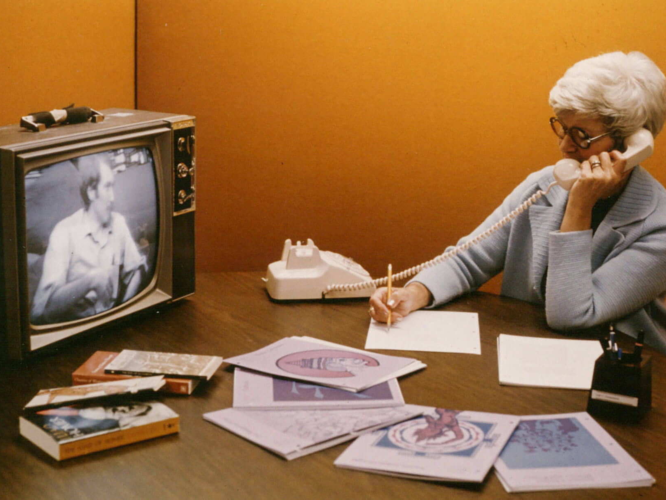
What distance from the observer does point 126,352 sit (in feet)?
4.15

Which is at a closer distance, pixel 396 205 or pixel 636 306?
pixel 636 306

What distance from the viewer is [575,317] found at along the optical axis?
1527mm

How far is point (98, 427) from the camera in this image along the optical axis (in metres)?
0.99

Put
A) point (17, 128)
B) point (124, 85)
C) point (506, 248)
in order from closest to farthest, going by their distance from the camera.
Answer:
point (17, 128) → point (506, 248) → point (124, 85)

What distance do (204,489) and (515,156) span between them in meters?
1.88

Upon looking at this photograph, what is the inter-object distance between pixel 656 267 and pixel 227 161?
1.51m

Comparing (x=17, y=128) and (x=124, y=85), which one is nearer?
(x=17, y=128)

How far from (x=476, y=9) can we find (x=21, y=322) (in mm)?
1801

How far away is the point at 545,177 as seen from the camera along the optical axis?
1845 mm

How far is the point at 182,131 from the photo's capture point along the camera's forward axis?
1.51 m

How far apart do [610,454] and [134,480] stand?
0.68 meters

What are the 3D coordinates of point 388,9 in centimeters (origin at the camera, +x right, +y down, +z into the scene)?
(19, -82, 237)

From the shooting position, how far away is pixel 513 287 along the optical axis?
1.89 metres

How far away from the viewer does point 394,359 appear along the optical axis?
1.33 metres

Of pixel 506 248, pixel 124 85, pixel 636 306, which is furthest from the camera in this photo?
pixel 124 85

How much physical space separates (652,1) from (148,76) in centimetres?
171

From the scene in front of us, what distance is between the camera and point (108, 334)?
56.0 inches

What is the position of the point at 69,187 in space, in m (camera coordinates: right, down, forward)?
(-0.48, -0.11, 1.26)

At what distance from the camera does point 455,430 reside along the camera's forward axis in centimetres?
106

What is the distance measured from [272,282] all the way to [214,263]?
101 cm

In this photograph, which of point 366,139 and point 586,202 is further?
point 366,139

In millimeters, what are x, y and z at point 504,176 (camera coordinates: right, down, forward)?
(613, -262, 2489)
